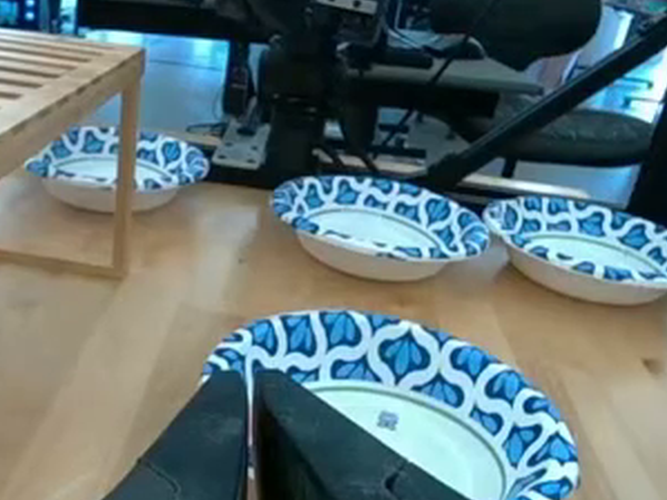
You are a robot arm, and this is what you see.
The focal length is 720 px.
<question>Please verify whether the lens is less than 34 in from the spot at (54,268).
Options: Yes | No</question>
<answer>Yes</answer>
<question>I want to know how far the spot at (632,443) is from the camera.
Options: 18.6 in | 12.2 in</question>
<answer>18.6 in</answer>
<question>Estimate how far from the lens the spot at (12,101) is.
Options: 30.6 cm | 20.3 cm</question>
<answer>30.6 cm</answer>
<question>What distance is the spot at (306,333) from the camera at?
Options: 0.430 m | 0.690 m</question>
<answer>0.430 m</answer>
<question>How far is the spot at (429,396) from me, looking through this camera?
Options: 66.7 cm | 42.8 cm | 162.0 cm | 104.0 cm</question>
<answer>42.8 cm</answer>
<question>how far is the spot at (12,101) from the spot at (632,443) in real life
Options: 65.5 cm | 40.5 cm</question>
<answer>40.5 cm</answer>
